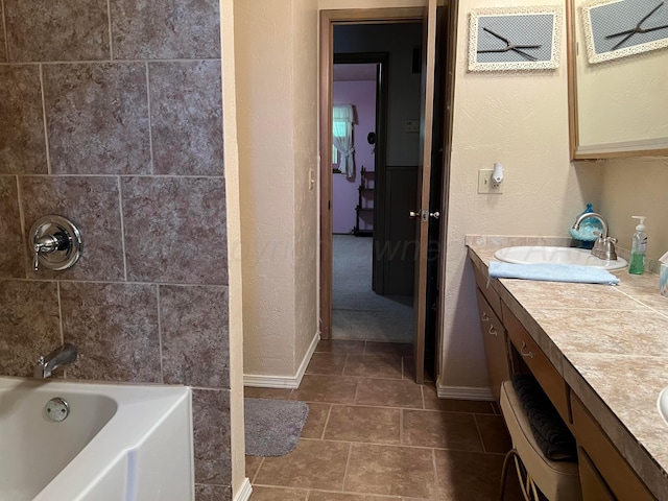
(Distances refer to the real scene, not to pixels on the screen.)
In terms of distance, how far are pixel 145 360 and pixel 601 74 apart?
203cm

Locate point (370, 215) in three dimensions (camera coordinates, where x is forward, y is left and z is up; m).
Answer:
(7.87, -0.59, 0.57)

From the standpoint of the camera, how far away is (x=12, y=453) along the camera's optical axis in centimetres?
141

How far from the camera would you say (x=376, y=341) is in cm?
327

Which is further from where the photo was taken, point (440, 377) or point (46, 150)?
point (440, 377)

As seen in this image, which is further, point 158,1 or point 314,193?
point 314,193

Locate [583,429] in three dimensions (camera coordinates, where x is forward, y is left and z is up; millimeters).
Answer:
(928, -481, -344)

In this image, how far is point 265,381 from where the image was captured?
258 cm

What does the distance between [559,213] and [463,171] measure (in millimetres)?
487

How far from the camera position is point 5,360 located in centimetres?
150

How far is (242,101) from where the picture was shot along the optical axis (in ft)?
7.65

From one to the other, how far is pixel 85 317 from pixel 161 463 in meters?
0.50

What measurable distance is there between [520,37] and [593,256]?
3.31 ft

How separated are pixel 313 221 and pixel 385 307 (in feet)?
4.30

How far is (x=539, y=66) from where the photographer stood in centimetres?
214

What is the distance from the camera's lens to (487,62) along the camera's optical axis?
2166 millimetres

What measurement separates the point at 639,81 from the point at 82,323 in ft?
6.69

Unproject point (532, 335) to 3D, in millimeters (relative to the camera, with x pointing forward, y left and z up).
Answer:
(1229, -506, -216)

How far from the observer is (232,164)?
1.41m

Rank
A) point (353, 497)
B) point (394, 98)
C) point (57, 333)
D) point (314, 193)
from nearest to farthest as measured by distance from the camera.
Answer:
point (57, 333) → point (353, 497) → point (314, 193) → point (394, 98)

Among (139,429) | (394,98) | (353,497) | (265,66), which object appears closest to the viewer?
(139,429)

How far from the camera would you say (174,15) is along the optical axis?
4.22 feet

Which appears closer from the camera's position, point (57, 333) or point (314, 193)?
point (57, 333)
